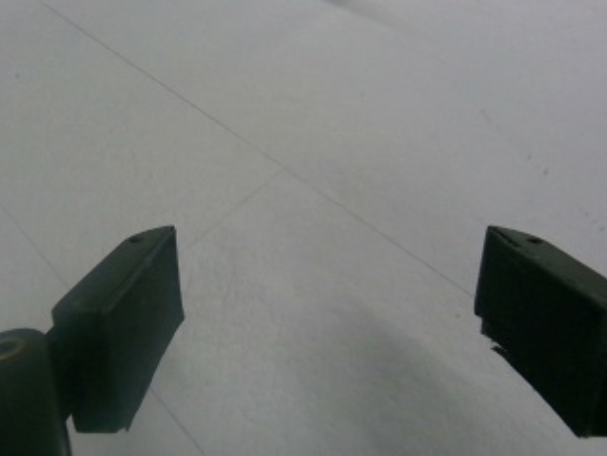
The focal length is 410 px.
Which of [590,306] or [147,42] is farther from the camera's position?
[147,42]

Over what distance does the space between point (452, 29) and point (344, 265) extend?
6.53 inches

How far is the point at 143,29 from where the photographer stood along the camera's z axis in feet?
0.77

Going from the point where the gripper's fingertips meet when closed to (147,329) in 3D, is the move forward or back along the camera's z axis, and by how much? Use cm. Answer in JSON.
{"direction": "back", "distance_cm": 3.4}

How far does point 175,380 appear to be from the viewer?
125mm

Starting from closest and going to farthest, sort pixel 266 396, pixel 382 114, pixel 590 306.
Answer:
pixel 590 306, pixel 266 396, pixel 382 114

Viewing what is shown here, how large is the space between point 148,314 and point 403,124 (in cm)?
14.8

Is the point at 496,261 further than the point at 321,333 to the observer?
No

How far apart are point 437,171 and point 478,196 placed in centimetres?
1.9

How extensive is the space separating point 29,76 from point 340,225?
0.18 meters

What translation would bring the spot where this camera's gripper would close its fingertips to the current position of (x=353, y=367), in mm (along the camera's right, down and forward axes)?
(10, 35, 16)

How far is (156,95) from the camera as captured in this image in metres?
0.20

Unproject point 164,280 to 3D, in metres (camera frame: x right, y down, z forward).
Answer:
(-0.030, 0.011, 0.089)

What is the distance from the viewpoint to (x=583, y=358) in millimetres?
69

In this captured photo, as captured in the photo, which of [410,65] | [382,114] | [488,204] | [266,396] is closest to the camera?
[266,396]

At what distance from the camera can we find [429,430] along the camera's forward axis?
11.9cm

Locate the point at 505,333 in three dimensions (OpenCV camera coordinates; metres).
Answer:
(0.043, 0.022, 0.089)

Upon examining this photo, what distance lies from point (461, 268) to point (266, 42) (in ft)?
0.53

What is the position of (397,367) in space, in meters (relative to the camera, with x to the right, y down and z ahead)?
(0.029, 0.043, 0.129)

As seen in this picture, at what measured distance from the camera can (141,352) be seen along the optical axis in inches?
2.99

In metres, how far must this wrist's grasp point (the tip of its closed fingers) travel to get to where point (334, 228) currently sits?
0.05

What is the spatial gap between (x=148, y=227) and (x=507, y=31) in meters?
0.22

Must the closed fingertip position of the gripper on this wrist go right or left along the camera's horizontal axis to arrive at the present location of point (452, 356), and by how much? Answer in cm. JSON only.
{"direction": "right", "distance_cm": 4.1}

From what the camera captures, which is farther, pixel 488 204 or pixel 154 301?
pixel 488 204

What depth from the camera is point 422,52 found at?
22.1 centimetres

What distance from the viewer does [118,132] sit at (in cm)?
18.7

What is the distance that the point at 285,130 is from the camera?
188 millimetres
